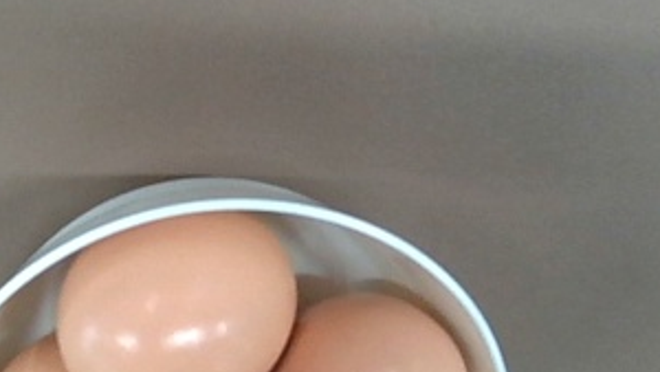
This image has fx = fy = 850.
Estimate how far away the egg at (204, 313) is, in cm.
15.6
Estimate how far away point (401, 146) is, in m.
0.20
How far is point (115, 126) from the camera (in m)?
0.18
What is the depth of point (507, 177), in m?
0.20
